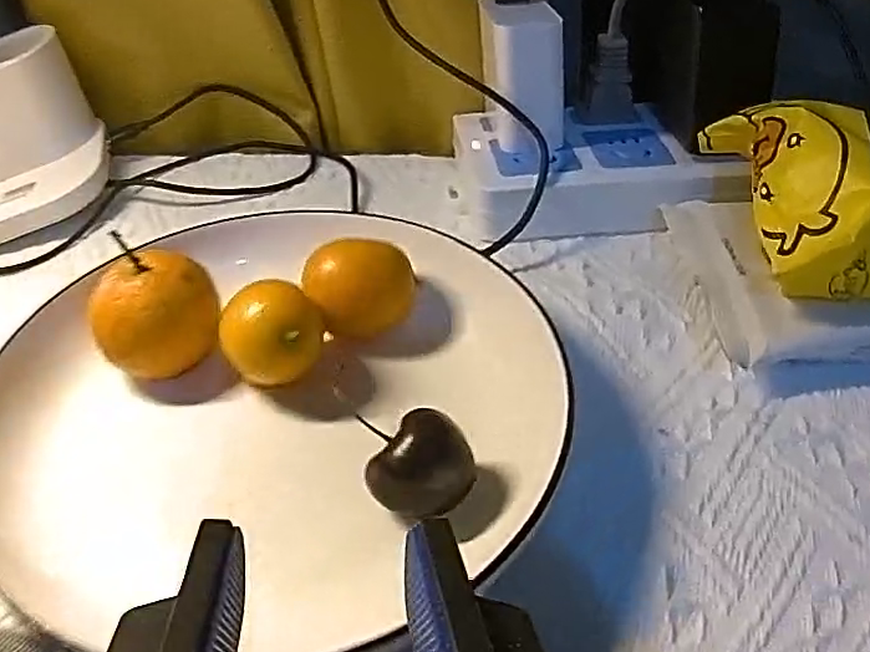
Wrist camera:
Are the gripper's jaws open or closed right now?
The gripper is open, with a clear gap between its two jaws.
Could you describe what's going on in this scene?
A round white plate with a dark rim sits on a white textured cloth, holding three orange fruits and a dark cherry with its stem. Behind it are black cables, a white power strip with things plugged in, and a mustard-yellow backdrop, with a yellow cartoon-printed packet off to the right. Two dark gripper jaws reach in from the bottom edge.
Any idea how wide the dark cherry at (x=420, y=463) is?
Maybe 1.0 inches.
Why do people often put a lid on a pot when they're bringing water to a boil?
A lid keeps heat from escaping, so the water boils faster.
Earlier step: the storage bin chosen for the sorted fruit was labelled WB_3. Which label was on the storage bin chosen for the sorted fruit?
The chosen storage bin was labelled WB_3.
